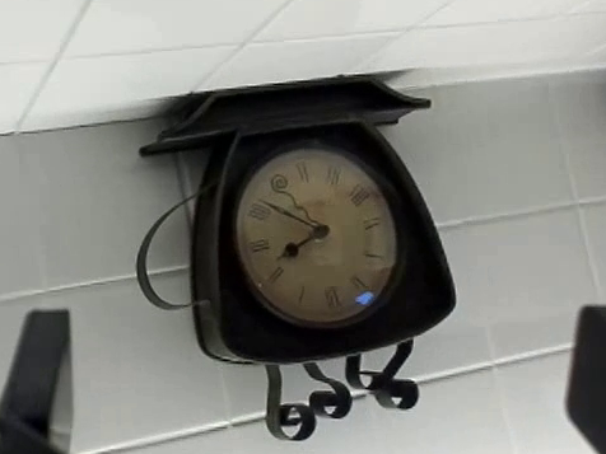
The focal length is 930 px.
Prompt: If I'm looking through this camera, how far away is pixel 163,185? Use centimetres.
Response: Roughly 65.1 centimetres.

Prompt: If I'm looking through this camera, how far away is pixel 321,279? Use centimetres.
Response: About 64.2 centimetres from the camera.

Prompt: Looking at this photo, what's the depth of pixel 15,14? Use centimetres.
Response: Looks like 41.1 centimetres.

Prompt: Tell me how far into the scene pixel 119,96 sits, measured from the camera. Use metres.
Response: Looks like 0.577 metres.

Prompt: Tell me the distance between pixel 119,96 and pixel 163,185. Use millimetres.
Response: 93 millimetres or so.

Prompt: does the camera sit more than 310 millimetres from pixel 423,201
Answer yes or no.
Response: yes

